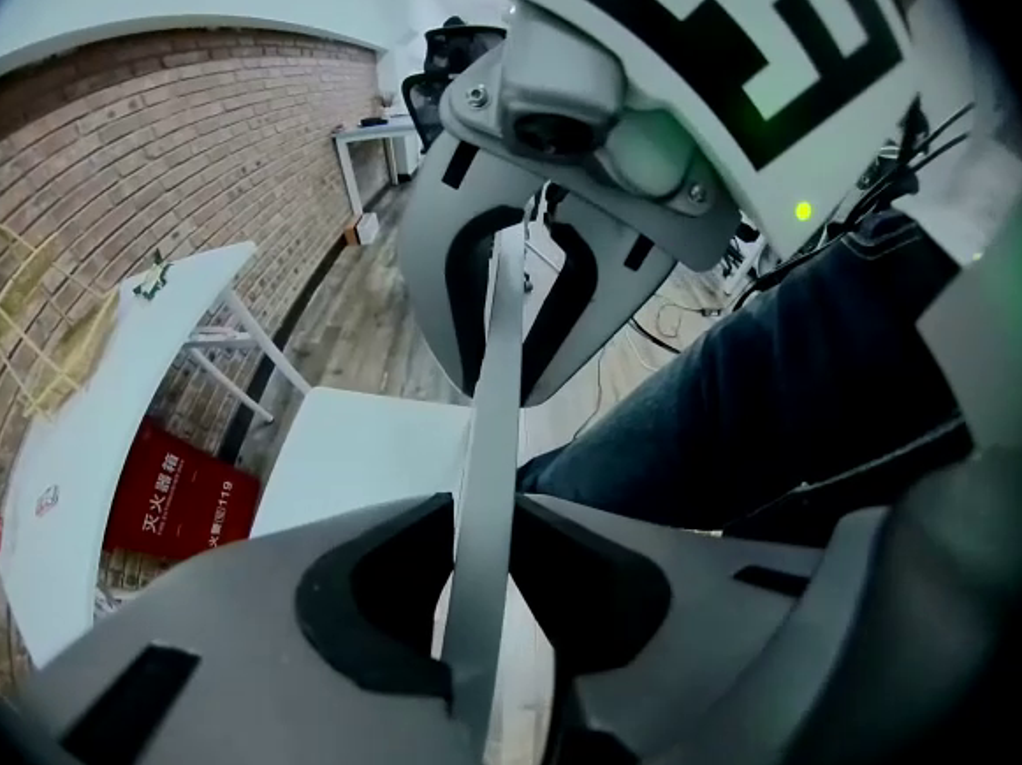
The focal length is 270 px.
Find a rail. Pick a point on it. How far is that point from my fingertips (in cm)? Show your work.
Where the fingertips would meet: at (494, 487), depth ≈ 11.0 cm
Rail: at (489, 421), depth ≈ 9.8 cm
Forward = object depth − fingertip depth = 9.8 − 11.0 = -1.2 cm
Right of the fingertips ≈ -0.3 cm
Down from the fingertips ≈ -3.2 cm
Straight-line distance = √(forward² + right² + down²) = √((-1.2)² + (-0.3)² + (-3.2)²) = 3.4 cm
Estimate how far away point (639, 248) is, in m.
0.080
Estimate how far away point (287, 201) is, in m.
1.089
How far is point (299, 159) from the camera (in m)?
1.090
